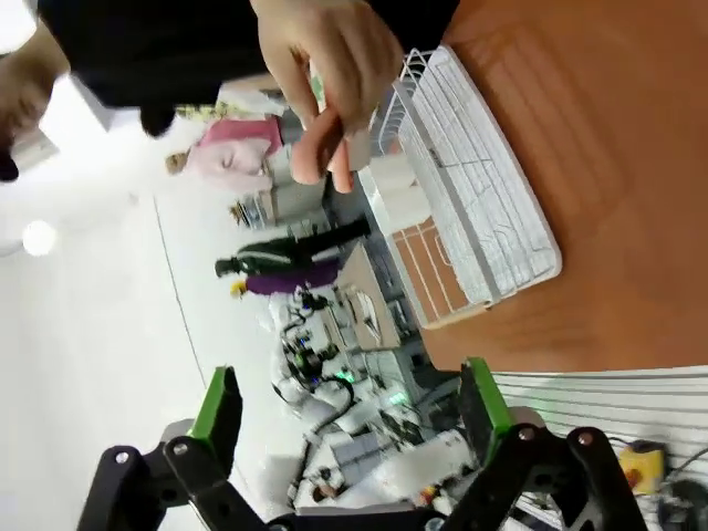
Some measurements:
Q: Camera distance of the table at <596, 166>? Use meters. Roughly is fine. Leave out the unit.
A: 0.42
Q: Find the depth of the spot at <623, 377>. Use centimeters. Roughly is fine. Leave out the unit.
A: 57
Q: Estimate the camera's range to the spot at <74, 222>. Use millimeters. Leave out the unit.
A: 5406
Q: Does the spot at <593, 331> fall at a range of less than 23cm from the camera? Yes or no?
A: No
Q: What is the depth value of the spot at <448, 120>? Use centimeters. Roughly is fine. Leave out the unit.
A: 69
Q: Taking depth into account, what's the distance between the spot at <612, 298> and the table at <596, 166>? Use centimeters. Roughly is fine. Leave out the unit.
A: 17
